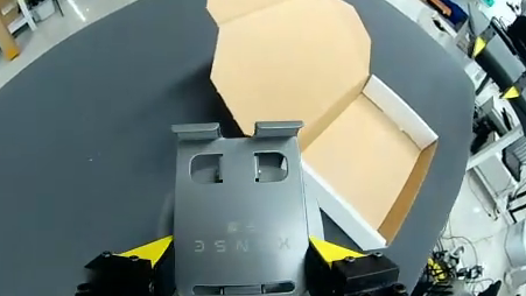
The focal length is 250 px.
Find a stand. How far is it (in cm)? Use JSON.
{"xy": [239, 219], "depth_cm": 9.4}
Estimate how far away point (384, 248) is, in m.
0.24
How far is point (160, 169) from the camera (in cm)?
26.1
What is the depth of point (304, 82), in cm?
24.8
